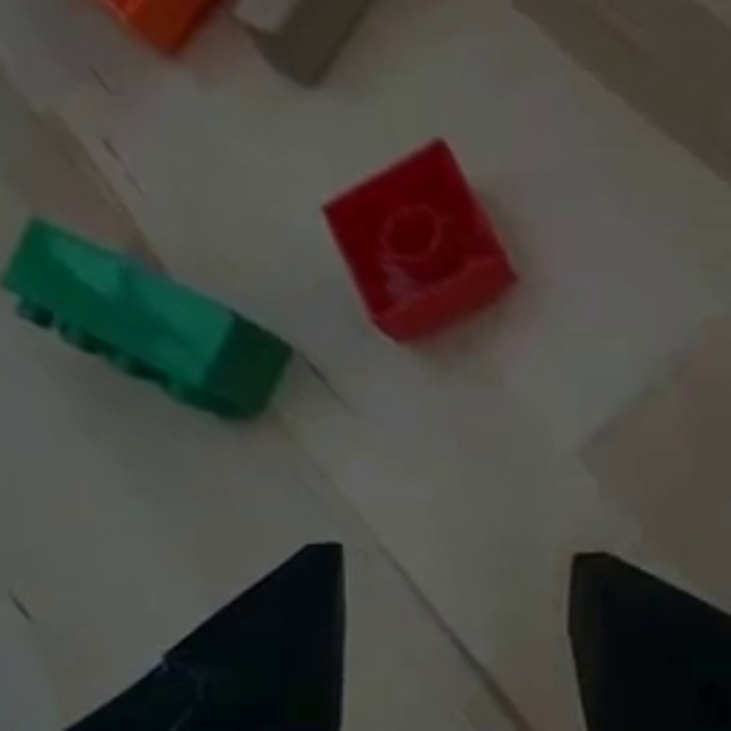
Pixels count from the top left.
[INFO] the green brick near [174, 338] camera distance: 8.0 inches
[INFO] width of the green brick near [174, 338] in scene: 0.9 inches
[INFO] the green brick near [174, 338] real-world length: 2.8 inches
